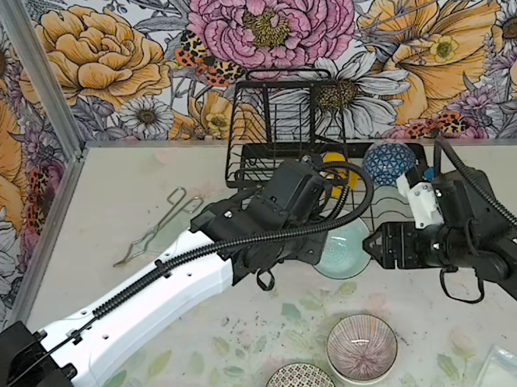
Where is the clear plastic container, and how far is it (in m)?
(507, 384), 0.874 m
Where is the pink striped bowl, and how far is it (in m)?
(363, 348), 0.877 m
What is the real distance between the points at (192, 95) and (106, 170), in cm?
27.5
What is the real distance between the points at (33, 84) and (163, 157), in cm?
31.5
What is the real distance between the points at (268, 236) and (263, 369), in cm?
42.2
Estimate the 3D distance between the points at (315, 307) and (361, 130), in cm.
49.1
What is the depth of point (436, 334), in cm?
93.4
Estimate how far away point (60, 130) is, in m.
1.209
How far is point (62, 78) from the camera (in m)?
1.129
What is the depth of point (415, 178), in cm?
72.6
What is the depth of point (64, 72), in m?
1.121
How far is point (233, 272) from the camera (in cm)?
53.3
